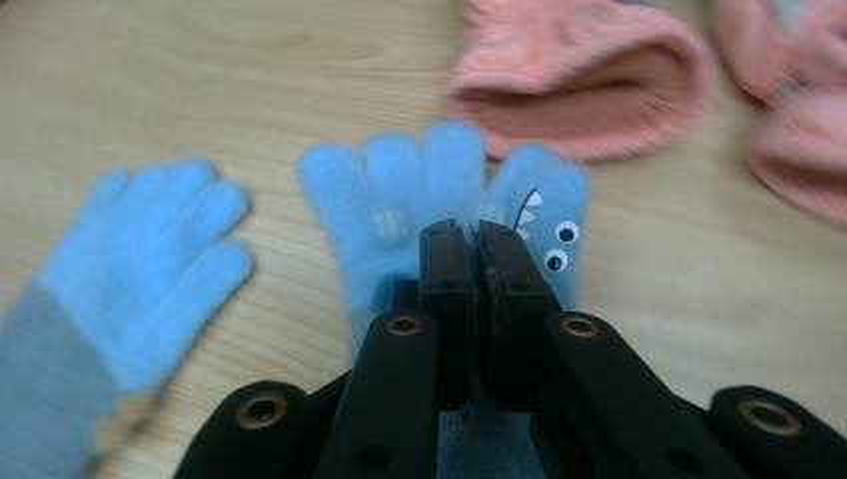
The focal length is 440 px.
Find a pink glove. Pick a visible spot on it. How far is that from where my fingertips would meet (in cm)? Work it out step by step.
Where the fingertips would meet: at (457, 264), depth ≈ 11.2 cm
Pink glove: at (580, 80), depth ≈ 15.8 cm
Forward = object depth - fingertip depth = 15.8 - 11.2 = 4.6 cm
Right of the fingertips ≈ 4.9 cm
Down from the fingertips ≈ -6.4 cm
Distance = √(forward² + right² + down²) = √(4.6² + 4.9² + (-6.4)²) = 9.3 cm
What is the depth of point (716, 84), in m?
0.203
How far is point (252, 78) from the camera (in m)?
0.227
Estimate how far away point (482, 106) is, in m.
0.170
